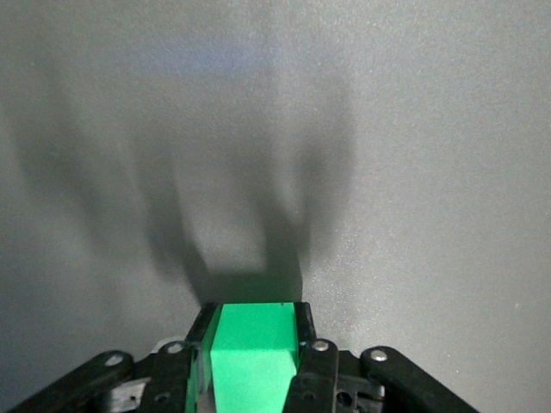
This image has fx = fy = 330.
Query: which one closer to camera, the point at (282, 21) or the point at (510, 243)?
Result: the point at (282, 21)
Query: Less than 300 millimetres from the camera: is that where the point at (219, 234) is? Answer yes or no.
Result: yes
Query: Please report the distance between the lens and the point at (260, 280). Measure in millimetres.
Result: approximately 160 millimetres
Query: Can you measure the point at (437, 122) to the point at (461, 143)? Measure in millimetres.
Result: approximately 14 millimetres
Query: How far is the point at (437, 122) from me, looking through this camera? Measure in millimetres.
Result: approximately 138 millimetres
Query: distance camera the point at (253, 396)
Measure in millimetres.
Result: approximately 129 millimetres
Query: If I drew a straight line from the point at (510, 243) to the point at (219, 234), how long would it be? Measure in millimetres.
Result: approximately 137 millimetres
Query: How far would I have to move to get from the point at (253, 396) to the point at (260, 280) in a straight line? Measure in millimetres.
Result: approximately 50 millimetres
